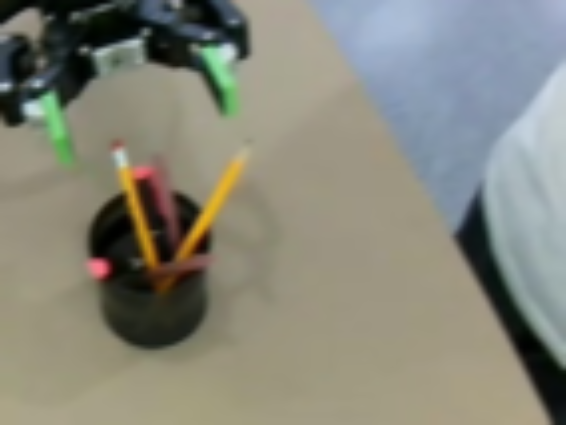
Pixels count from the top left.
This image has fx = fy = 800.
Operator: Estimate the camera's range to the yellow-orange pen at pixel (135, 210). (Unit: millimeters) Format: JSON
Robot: {"value_mm": 529}
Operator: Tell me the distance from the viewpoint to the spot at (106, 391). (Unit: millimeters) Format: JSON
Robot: {"value_mm": 568}
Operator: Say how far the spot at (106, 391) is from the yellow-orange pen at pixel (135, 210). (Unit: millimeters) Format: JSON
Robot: {"value_mm": 142}
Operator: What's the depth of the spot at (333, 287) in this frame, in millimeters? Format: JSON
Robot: {"value_mm": 633}
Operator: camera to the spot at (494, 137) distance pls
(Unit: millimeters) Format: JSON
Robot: {"value_mm": 1955}
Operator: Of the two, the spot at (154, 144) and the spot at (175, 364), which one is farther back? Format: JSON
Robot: {"value": "spot at (154, 144)"}
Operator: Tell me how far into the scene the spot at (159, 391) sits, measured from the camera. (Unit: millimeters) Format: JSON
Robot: {"value_mm": 573}
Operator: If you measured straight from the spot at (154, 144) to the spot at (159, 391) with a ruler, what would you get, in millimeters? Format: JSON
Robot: {"value_mm": 222}
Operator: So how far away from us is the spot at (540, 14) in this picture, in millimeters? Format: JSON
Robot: {"value_mm": 2210}
